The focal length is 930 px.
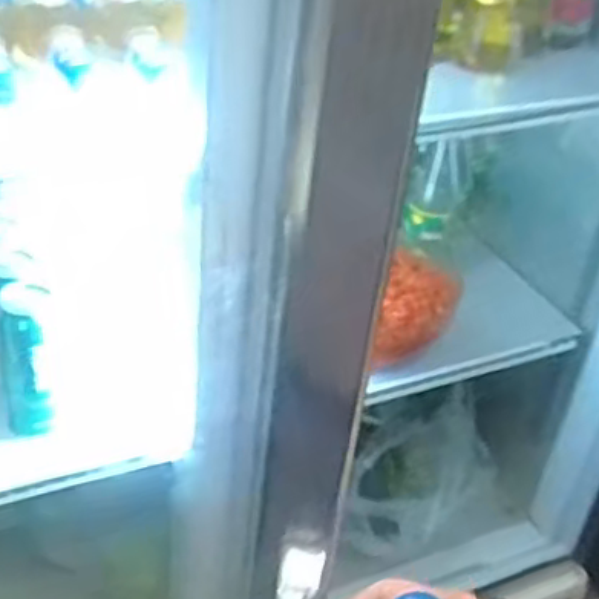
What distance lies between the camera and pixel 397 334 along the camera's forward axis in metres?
1.078

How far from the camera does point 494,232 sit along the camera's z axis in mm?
1347

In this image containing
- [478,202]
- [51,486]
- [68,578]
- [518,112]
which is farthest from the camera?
[478,202]

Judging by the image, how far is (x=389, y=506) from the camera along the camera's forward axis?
4.290 ft

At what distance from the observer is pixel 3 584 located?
1.174m

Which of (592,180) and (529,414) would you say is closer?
(592,180)

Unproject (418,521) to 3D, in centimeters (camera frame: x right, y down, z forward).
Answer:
(16.9, 31.4, 130.6)

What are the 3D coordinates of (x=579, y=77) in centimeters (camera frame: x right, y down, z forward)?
(34.4, -27.2, 114.4)

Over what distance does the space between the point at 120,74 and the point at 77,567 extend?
66.5cm

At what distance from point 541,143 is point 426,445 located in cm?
48.7

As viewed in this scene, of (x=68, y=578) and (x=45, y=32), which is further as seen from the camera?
(x=68, y=578)

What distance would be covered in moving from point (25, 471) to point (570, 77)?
2.648 feet

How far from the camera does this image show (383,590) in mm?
489

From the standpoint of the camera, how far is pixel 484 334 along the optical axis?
1.412m

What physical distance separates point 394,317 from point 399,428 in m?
0.314

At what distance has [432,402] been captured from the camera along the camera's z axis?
56.27 inches

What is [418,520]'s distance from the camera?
1.305 m

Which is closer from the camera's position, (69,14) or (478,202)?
(69,14)

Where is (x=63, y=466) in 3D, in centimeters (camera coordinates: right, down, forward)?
(-27.0, 19.1, 105.4)

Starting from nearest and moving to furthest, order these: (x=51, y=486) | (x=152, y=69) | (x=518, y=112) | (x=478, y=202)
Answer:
1. (x=152, y=69)
2. (x=51, y=486)
3. (x=518, y=112)
4. (x=478, y=202)

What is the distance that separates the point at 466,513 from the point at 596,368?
0.335m

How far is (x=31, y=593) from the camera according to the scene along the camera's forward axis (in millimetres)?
1184

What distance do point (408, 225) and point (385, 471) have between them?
15.17 inches
